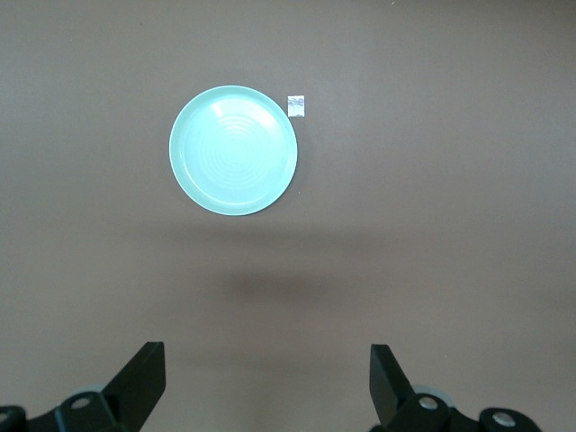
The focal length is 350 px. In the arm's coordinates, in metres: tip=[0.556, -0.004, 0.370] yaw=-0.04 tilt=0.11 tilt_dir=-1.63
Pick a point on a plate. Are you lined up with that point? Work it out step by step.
Plate: pixel (232, 139)
Where the gripper would land: (284, 212)
Gap right in the image: about -0.074 m
Gap up in the image: about 0.112 m
Image right, in the arm's axes = (cos(yaw), sin(yaw)) = (cos(-0.04), sin(-0.04)) = (0.999, -0.040)
Image up, in the arm's axes = (-sin(yaw), cos(yaw)) = (0.040, 0.999)
Move = gap right * image right + gap up * image up = -0.074 * (0.999, -0.040) + 0.112 * (0.040, 0.999) = (-0.069, 0.115) m
Target = tip + move = (0.556, -0.004) + (-0.069, 0.115) = (0.487, 0.111) m
Length of the move = sqrt((-0.069)^2 + 0.115^2) = 0.134 m
Lined up (within 0.02 m)? 0.134 >= 0.02, so no
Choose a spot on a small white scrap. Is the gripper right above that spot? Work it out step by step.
Small white scrap: pixel (294, 101)
Where the gripper would land: (284, 212)
Gap right in the image: about 0.018 m
Gap up in the image: about 0.164 m
Image right, in the arm's axes = (cos(yaw), sin(yaw)) = (cos(-0.04), sin(-0.04)) = (0.999, -0.040)
Image up, in the arm's axes = (-sin(yaw), cos(yaw)) = (0.040, 0.999)
Move = gap right * image right + gap up * image up = 0.018 * (0.999, -0.040) + 0.164 * (0.040, 0.999) = (0.025, 0.163) m
Target = tip + move = (0.556, -0.004) + (0.025, 0.163) = (0.581, 0.159) m
Length of the move = sqrt(0.025^2 + 0.163^2) = 0.165 m
Lined up (within 0.02 m)? 0.165 >= 0.02, so no
